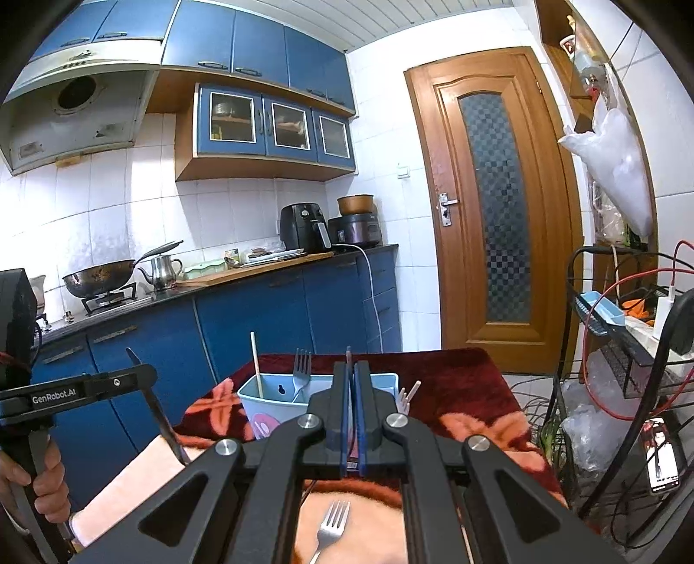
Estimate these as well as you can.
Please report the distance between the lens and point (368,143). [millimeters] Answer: Roughly 1532 mm from the viewpoint.
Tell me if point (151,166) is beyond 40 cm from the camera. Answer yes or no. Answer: Yes
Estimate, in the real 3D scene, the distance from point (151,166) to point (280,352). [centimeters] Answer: 111.3 cm or so.
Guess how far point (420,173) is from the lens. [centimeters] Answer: That's 140.0 cm.
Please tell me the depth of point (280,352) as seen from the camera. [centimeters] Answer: Maybe 101.3 cm.
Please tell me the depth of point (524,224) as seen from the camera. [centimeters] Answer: Maybe 109.8 cm.
